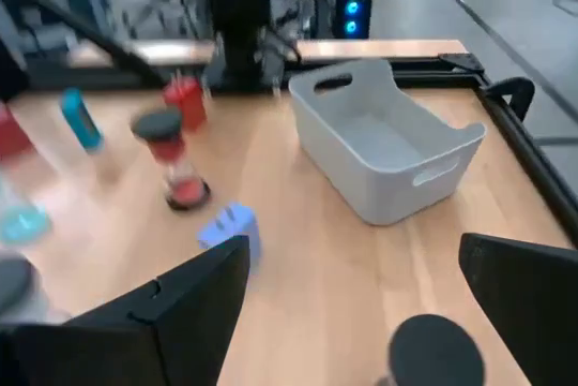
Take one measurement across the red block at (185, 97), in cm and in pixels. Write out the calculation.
Physical span ≈ 6.6 cm
Opposite edges: (173, 80), (202, 123)
Span in the image = √((202 − 173)² + (123 − 80)²) = 52 px
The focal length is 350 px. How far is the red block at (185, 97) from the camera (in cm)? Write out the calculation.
Distance from the camera = focal length × physical span ÷ span in the image = 350 × 6.6 ÷ 52 = 44.4 cm
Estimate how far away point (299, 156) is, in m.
0.43
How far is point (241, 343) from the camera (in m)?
0.27
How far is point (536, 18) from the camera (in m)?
3.13
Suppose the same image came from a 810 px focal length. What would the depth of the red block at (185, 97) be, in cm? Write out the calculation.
Distance from the camera = focal length × physical span ÷ span in the image = 810 × 6.6 ÷ 52 = 102.8 cm
